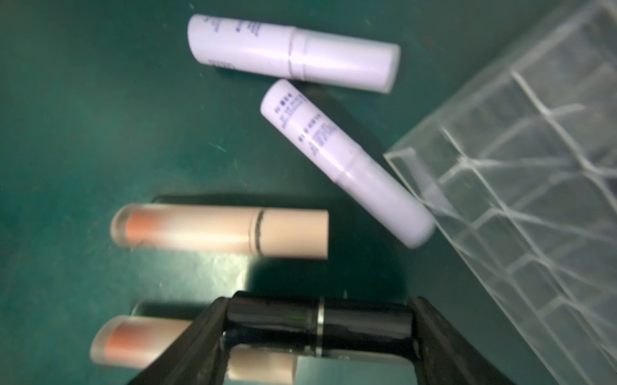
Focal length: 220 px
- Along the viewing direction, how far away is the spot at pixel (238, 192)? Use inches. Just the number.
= 4.2
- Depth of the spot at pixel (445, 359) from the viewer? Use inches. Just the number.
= 2.6
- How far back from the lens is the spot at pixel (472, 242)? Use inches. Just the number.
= 3.9
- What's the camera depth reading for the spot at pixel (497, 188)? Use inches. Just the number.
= 3.8
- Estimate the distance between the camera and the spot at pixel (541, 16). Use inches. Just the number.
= 3.5
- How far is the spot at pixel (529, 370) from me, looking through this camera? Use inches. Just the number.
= 4.0
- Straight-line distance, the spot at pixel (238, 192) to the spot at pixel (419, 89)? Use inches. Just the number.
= 3.7
